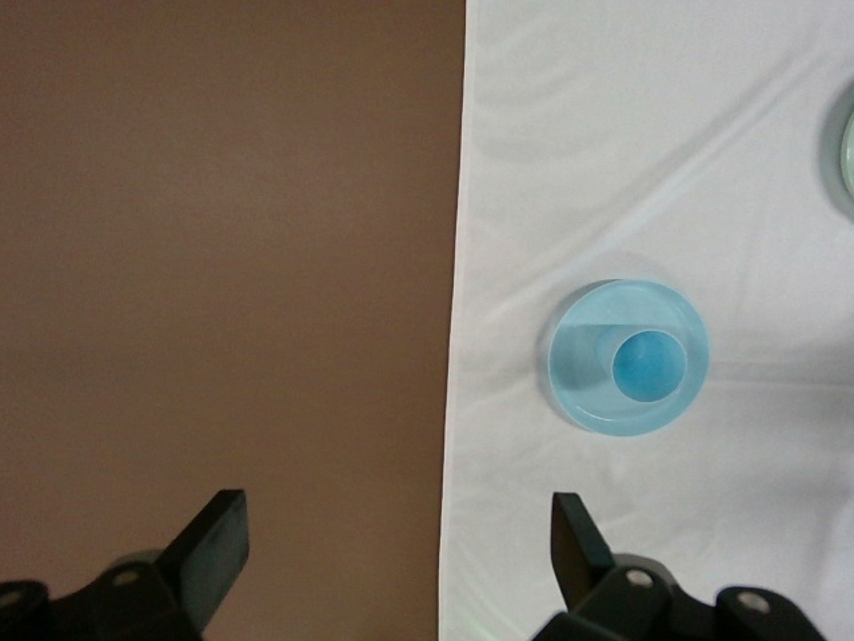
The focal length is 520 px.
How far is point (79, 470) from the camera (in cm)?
62.3
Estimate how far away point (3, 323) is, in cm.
59.0
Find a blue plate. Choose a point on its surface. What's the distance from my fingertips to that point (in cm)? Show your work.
Where the fingertips would meet: at (398, 521), depth ≈ 16.4 cm
Blue plate: at (591, 399), depth ≈ 60.4 cm
Ahead = object depth - fingertip depth = 60.4 - 16.4 = 44.0 cm
Right of the fingertips ≈ 19.8 cm
Down from the fingertips ≈ 2.4 cm
Straight-line distance = √(ahead² + right² + down²) = √(44.0² + 19.8² + 2.4²) = 48.3 cm
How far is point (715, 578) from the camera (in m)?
0.654
